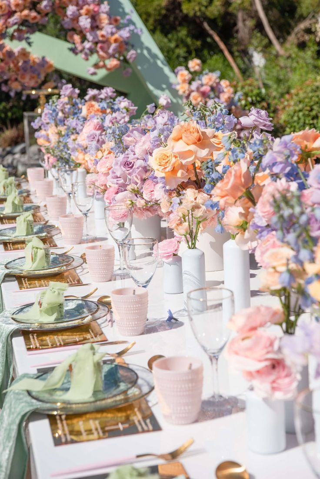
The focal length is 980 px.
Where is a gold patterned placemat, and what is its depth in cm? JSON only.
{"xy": [103, 424], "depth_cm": 169.3}
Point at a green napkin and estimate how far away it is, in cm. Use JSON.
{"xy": [78, 377], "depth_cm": 175.9}
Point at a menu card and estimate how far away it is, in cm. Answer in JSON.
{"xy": [63, 337], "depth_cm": 210.6}
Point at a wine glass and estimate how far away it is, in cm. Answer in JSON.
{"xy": [212, 336], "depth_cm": 171.7}
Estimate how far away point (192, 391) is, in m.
1.672
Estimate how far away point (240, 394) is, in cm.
179.3
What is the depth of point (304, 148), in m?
1.904
